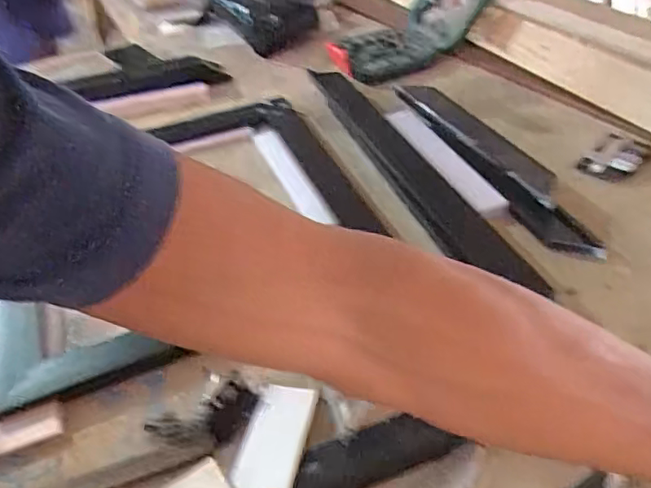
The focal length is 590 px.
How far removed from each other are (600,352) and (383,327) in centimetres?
10.6

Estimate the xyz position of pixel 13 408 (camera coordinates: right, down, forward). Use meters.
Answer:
(-0.277, 0.149, 0.568)

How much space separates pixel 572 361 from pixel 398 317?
85 millimetres

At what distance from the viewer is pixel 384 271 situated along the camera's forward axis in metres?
0.236

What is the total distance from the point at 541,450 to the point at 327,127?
2.382 feet

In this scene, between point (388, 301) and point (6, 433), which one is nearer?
point (388, 301)

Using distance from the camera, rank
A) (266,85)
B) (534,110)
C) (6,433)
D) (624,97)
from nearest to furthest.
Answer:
(6,433) → (624,97) → (534,110) → (266,85)

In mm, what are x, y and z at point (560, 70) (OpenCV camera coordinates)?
(359, -264, 873)

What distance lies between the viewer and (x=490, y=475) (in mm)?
447

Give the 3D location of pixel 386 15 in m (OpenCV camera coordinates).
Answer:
(0.129, -0.466, 1.224)

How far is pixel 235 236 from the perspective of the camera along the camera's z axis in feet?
0.766

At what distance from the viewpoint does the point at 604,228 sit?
645 mm

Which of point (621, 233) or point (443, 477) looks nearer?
point (443, 477)

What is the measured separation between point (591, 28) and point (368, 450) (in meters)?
0.721

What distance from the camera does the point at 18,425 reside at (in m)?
0.560

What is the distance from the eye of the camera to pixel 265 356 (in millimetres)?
238

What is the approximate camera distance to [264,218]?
247mm

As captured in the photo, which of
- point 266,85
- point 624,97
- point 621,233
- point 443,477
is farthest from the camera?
point 266,85

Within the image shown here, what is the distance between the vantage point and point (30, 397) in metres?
0.572

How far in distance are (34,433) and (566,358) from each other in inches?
19.13

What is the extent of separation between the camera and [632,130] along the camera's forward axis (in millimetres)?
757

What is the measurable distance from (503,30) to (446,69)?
0.394 feet
